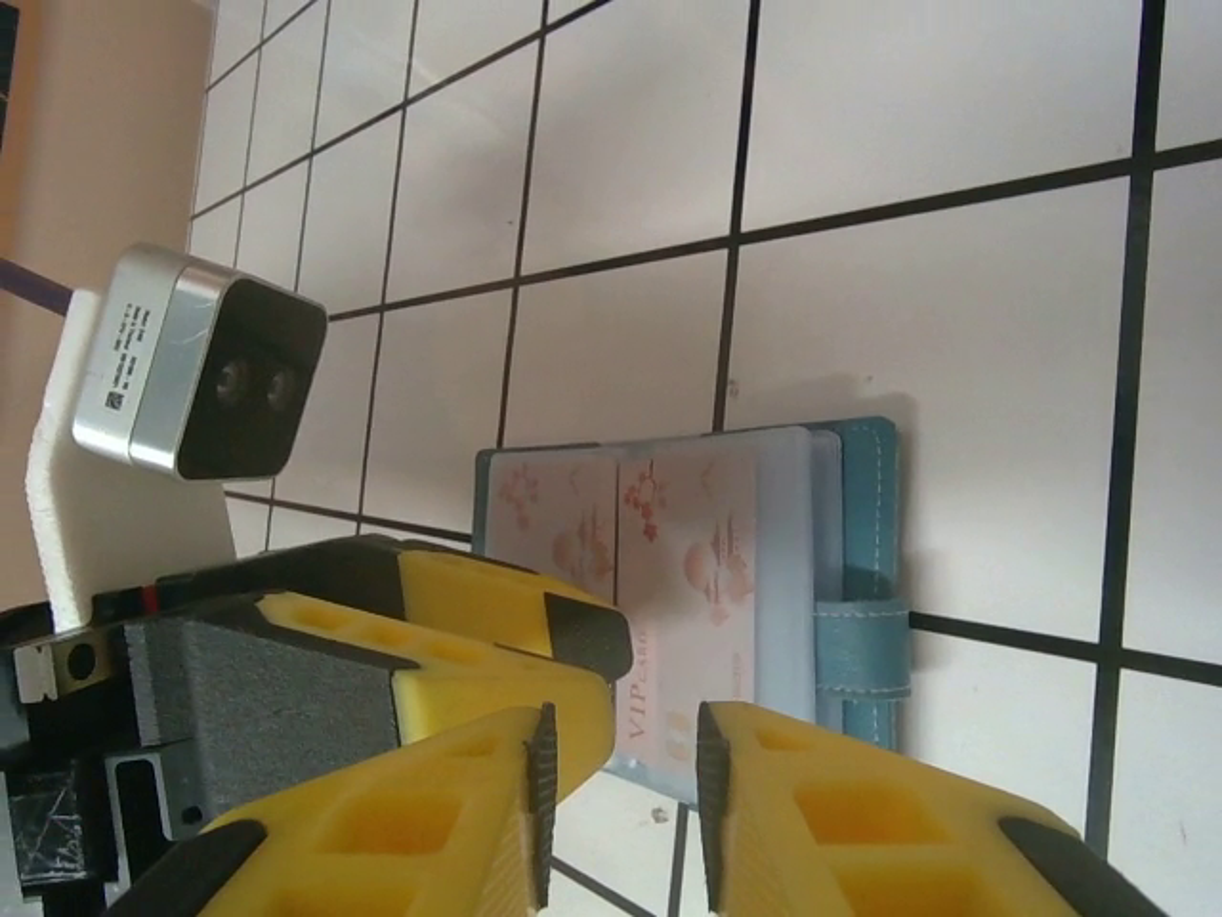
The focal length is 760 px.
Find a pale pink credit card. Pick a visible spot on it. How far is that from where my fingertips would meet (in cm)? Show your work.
Where the fingertips would meet: pixel (627, 744), depth ≈ 9.3 cm
Pale pink credit card: pixel (690, 495), depth ≈ 20.7 cm
Forward = object depth - fingertip depth = 20.7 - 9.3 = 11.4 cm
Right of the fingertips ≈ 2.0 cm
Down from the fingertips ≈ -2.6 cm
Straight-line distance = √(forward² + right² + down²) = √(11.4² + 2.0² + (-2.6)²) = 11.9 cm
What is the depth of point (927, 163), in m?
0.183
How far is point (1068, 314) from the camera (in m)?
0.159
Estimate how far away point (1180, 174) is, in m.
0.148
